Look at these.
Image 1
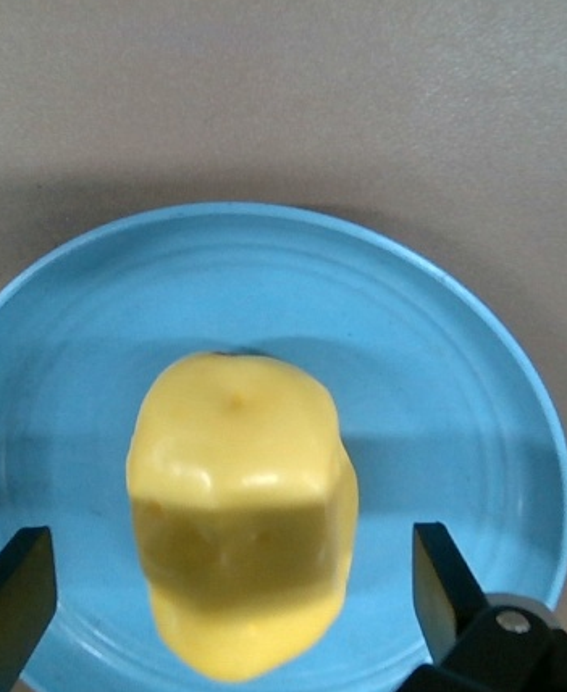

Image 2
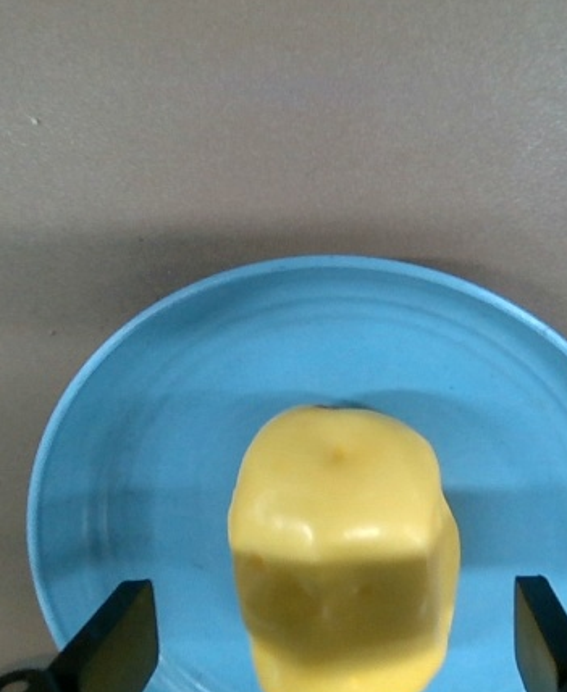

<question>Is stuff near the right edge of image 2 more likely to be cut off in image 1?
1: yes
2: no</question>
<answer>2</answer>
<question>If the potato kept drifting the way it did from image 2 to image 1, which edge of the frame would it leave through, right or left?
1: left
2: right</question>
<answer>1</answer>
